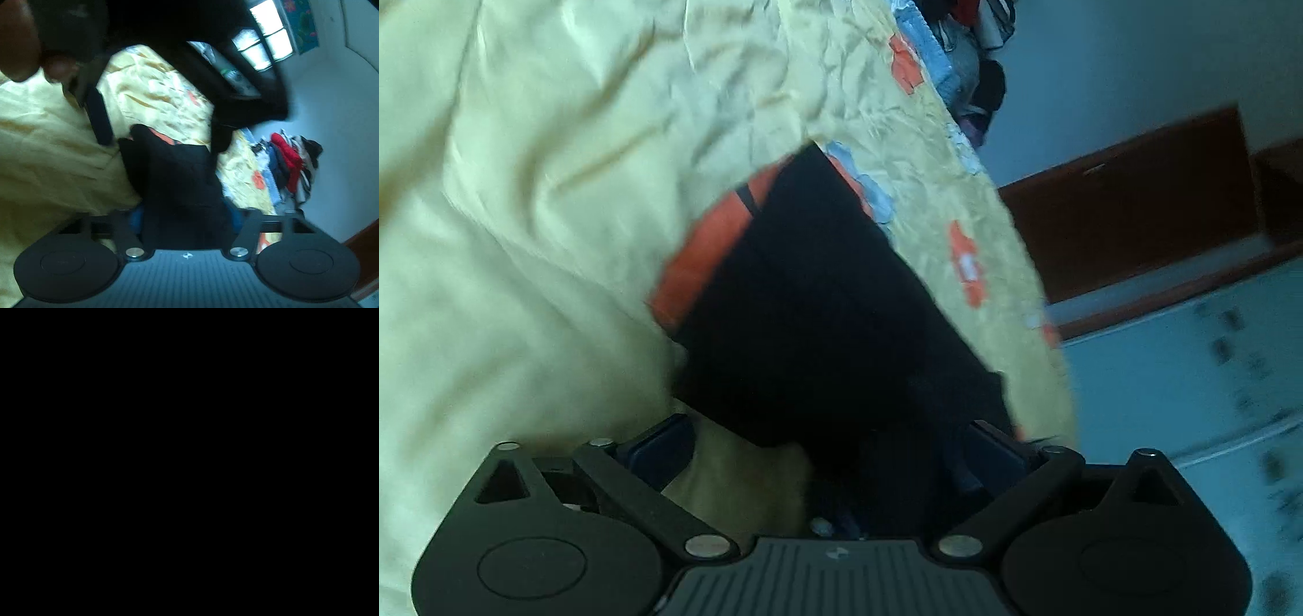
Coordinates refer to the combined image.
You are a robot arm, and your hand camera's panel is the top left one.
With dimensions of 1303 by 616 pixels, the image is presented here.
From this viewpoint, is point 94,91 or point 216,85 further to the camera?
point 94,91

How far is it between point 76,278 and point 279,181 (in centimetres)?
198.4

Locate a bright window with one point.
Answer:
(267, 40)

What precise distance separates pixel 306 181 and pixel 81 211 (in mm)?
2243

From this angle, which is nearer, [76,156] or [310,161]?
[76,156]

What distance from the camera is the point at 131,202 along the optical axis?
14.3 cm

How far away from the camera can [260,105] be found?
0.242 ft

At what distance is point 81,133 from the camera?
0.124m

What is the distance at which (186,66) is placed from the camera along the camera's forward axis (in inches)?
2.83

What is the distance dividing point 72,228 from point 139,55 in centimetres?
35.1

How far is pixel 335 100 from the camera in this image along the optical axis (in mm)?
2044

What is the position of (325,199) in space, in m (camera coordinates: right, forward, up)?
(1.892, 1.864, -0.564)

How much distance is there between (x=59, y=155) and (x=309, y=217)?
105.10 inches

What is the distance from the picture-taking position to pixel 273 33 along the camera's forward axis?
1881 mm

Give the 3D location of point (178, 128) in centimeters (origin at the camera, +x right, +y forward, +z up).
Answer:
(-1.7, 29.2, 5.1)

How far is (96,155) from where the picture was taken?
0.437 feet

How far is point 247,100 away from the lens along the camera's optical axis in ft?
0.255

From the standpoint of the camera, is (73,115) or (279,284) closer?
(279,284)
